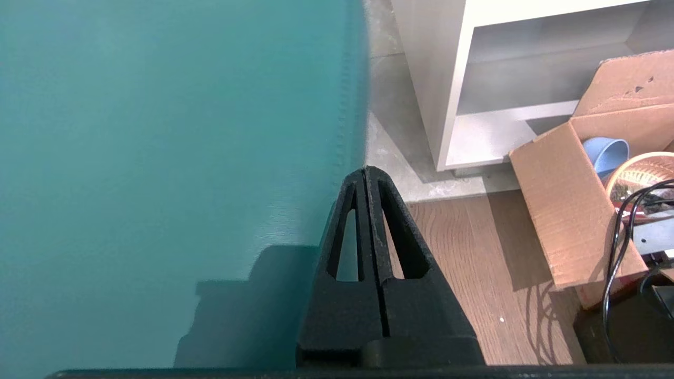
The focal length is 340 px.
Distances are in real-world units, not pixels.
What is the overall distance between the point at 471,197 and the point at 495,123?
0.605 ft

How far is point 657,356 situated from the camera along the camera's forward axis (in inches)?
19.28

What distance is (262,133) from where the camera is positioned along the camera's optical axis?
0.699 feet

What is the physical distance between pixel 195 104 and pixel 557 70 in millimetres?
961

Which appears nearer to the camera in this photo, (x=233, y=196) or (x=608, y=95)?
(x=233, y=196)

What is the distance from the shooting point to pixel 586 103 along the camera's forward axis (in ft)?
1.947

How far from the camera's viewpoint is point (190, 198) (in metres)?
0.200

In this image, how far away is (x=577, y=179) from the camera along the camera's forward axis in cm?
62.2

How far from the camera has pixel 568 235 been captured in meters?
0.601

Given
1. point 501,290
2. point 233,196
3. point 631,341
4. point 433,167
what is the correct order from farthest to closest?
point 433,167, point 501,290, point 631,341, point 233,196

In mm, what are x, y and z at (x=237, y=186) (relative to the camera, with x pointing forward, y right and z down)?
(200, -60, -2)

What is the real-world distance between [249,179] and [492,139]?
715 mm

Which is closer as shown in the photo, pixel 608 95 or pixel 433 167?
pixel 608 95

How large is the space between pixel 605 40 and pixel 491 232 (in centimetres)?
58.2

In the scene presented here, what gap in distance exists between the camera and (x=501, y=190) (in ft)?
2.735

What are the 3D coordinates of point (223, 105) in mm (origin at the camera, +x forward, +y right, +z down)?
(225, -77, -57)

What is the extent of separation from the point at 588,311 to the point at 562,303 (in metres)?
0.047

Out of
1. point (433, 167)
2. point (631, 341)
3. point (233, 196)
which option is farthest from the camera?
point (433, 167)

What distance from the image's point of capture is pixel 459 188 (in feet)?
2.811

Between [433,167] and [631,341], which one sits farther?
[433,167]

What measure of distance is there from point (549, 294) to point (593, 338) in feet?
0.338

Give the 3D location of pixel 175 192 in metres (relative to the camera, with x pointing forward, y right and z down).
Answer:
(0.201, -0.098, 0.002)

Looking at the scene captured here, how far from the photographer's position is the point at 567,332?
64.6 cm
